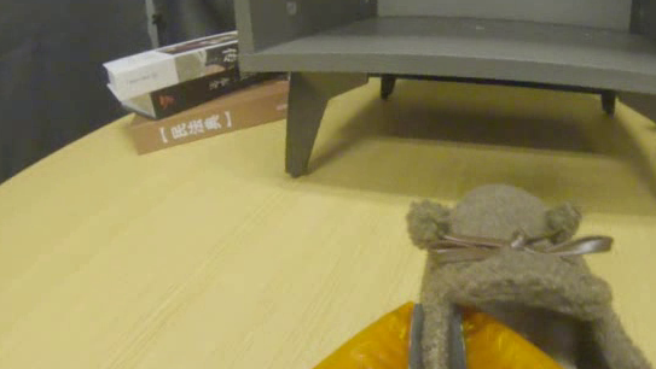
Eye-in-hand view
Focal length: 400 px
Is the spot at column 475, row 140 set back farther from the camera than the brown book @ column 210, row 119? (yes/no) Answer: No
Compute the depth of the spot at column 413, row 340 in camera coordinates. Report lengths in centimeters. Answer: 11.7 cm
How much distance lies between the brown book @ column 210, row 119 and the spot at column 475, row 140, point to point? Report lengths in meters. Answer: 0.309 m
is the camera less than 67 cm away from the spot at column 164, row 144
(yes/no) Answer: Yes
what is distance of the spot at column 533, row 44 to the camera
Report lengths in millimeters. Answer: 262 mm
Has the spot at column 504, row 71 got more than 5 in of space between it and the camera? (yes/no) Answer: Yes
